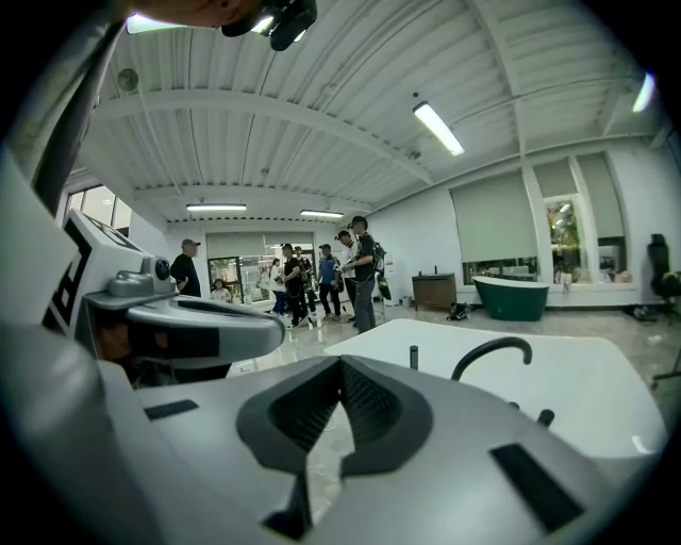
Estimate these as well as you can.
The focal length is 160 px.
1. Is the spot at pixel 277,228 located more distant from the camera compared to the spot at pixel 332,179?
Yes
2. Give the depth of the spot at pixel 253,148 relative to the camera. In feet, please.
5.7
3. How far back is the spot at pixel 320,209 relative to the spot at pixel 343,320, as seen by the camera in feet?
3.5
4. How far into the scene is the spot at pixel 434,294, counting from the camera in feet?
9.5
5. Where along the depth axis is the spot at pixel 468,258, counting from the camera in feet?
9.3
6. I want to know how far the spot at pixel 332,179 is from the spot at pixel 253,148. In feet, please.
5.2
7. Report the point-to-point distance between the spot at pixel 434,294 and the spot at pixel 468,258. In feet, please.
3.6
